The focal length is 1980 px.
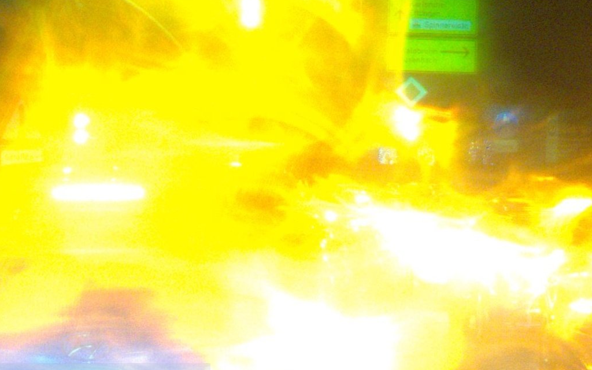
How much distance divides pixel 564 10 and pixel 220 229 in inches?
1754

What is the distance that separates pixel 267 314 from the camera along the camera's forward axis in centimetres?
561

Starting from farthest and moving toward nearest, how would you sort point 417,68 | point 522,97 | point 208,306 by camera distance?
1. point 417,68
2. point 522,97
3. point 208,306

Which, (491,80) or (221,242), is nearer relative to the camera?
(221,242)

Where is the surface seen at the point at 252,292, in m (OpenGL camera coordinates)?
(-0.13, -0.31, -5.65)

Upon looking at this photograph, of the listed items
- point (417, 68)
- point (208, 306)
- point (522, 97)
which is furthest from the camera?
point (417, 68)

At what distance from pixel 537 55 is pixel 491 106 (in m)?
1.73

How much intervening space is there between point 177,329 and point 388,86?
44482 millimetres

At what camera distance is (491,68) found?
49.9 meters

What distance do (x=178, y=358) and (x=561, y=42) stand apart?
44.7 meters

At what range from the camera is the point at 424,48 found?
164 ft

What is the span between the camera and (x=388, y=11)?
49.9 meters

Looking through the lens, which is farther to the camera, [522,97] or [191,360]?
[522,97]

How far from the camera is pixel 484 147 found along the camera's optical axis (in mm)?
46105

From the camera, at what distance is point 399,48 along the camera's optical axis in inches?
1962

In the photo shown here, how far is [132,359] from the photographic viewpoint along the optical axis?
18.4 ft

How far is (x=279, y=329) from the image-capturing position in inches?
222

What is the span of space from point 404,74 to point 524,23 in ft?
10.7

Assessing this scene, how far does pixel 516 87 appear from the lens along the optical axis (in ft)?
164

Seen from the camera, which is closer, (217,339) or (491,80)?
(217,339)

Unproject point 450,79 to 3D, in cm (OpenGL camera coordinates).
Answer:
(388, 263, -4991)

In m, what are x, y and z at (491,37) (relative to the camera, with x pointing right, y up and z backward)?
(4.92, 3.70, -49.95)

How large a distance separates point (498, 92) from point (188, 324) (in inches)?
1760
